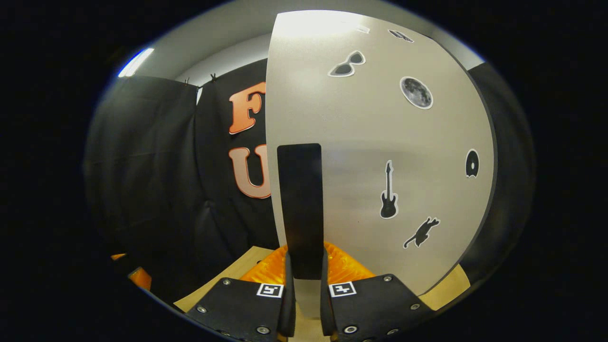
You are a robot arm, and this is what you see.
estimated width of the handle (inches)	1.3
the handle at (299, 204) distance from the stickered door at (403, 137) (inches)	5.2
